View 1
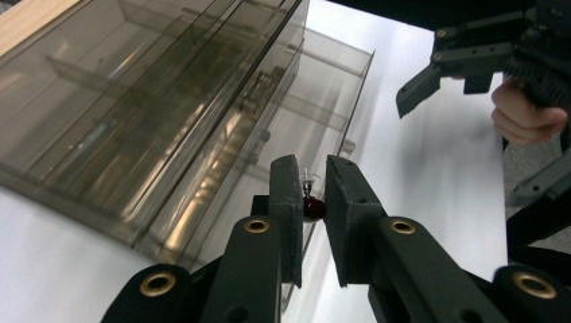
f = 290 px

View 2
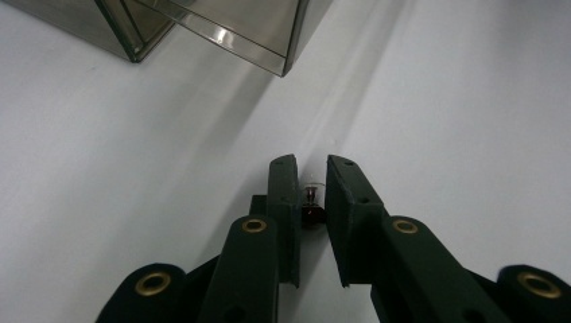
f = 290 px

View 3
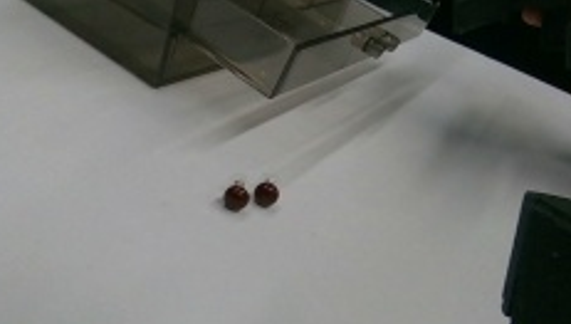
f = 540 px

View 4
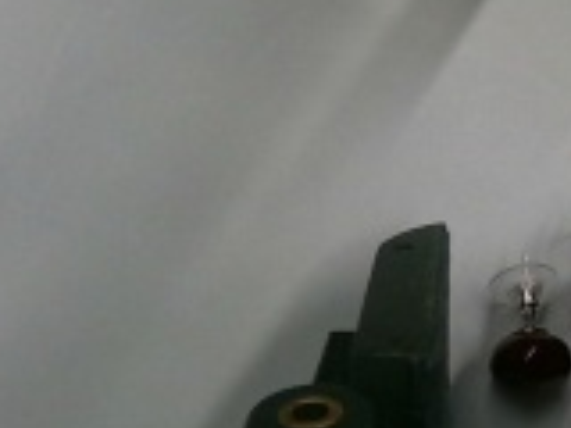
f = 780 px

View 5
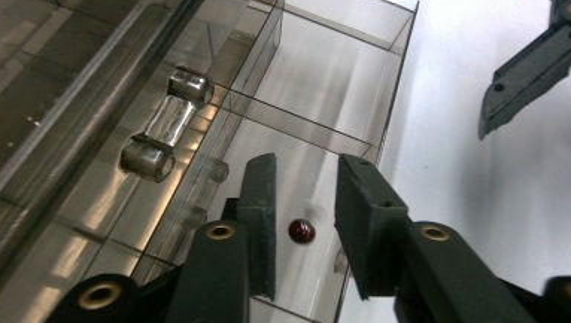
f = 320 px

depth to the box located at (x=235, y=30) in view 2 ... 90 millimeters
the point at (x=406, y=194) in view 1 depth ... 266 millimeters
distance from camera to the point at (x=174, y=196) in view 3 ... 238 millimeters
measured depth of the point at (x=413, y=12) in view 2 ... 156 millimeters
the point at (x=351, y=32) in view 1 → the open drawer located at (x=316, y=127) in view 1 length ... 156 millimeters
